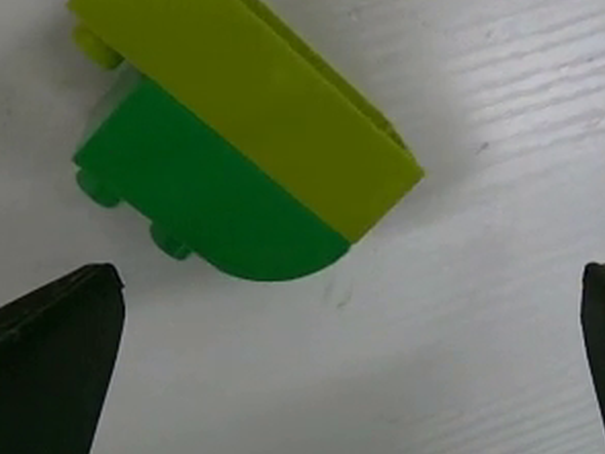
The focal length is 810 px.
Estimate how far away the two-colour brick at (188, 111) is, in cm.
13.5
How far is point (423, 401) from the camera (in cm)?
20.3
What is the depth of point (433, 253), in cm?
18.7
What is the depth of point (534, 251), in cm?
19.2
